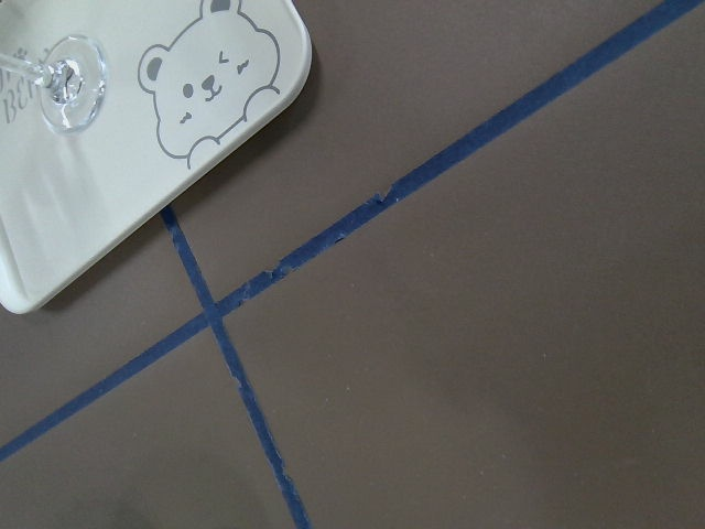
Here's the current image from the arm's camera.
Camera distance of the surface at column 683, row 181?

about 8.4 inches

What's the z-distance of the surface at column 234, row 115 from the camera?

about 12.2 inches

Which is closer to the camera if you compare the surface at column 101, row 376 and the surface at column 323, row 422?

the surface at column 323, row 422

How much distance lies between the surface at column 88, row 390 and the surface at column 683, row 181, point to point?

about 15.0 inches

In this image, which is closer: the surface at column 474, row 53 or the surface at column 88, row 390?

the surface at column 474, row 53

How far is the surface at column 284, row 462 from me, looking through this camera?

about 11.6 inches

